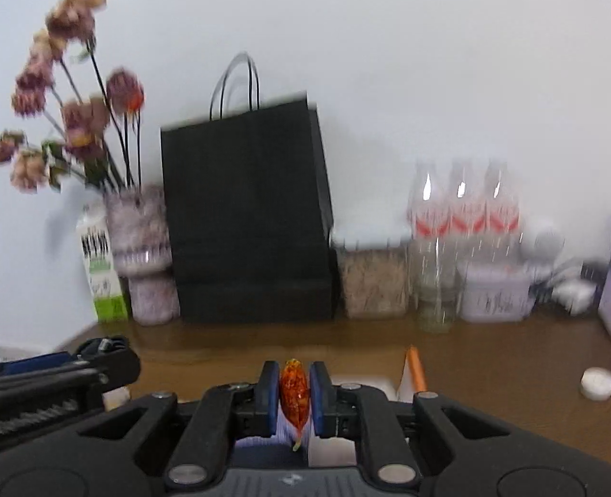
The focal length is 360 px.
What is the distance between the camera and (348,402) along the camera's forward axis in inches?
3.84

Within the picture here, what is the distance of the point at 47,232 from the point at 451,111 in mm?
936

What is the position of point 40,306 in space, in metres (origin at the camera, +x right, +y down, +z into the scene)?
(-0.753, 0.143, 0.796)

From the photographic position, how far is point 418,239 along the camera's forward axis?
50.2 cm

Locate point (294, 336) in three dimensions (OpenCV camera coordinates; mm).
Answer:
(-15, 123, 486)

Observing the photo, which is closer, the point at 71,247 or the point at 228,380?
the point at 228,380

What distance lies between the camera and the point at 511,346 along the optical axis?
37.3 centimetres

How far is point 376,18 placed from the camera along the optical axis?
50.8 cm

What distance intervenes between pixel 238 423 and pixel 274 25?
63.8 cm

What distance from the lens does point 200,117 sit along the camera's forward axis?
0.601 meters

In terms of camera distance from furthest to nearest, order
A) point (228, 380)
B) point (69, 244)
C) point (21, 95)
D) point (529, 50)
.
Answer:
point (69, 244)
point (529, 50)
point (21, 95)
point (228, 380)

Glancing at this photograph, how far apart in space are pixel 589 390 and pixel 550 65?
53.7 centimetres

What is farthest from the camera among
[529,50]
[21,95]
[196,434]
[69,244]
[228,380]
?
[69,244]

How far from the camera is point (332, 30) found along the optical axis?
0.527m

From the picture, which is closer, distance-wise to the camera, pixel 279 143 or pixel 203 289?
pixel 279 143

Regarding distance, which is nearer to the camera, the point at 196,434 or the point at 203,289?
the point at 196,434

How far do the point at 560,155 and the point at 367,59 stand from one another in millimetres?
373

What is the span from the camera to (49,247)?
742mm

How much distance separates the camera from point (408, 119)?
0.541 metres

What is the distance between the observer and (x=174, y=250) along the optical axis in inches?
21.52

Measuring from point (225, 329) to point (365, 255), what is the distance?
0.239 metres

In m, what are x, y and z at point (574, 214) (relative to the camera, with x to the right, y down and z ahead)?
(0.488, -0.076, 0.508)
